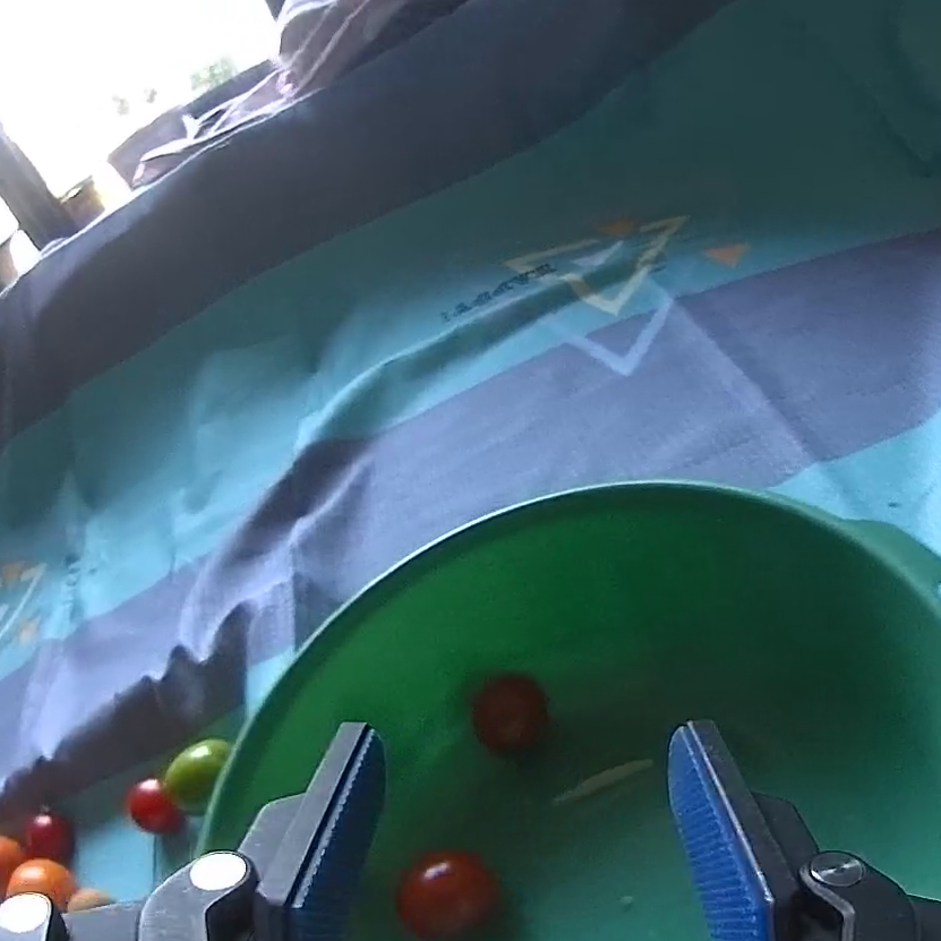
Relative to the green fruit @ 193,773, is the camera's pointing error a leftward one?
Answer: no
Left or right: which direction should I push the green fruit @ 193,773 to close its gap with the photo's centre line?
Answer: right
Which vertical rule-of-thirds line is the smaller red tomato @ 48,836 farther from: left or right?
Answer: right
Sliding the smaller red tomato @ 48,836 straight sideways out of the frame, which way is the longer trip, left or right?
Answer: right
